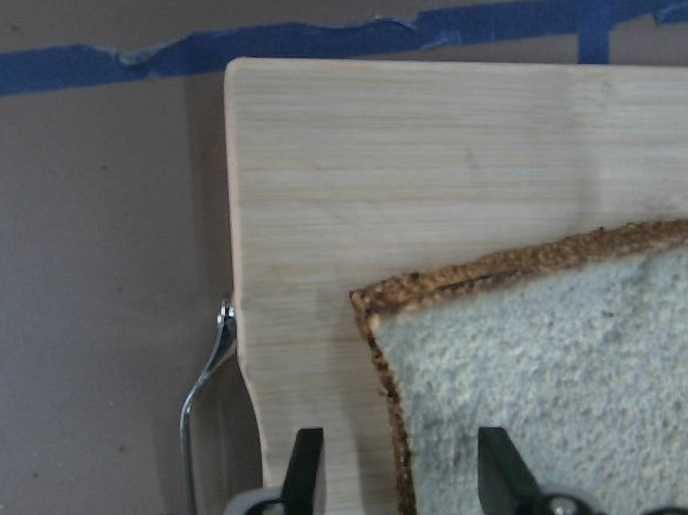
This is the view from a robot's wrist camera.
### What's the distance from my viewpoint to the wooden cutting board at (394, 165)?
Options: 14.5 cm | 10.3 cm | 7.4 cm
14.5 cm

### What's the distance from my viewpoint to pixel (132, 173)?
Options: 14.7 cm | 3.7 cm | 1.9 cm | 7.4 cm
14.7 cm

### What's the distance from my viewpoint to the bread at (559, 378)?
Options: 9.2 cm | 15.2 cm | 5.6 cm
15.2 cm

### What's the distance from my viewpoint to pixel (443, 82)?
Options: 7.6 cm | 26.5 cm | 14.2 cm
14.2 cm

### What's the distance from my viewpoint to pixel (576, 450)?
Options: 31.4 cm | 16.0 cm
16.0 cm

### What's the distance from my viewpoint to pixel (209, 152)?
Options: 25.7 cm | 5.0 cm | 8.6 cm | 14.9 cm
14.9 cm

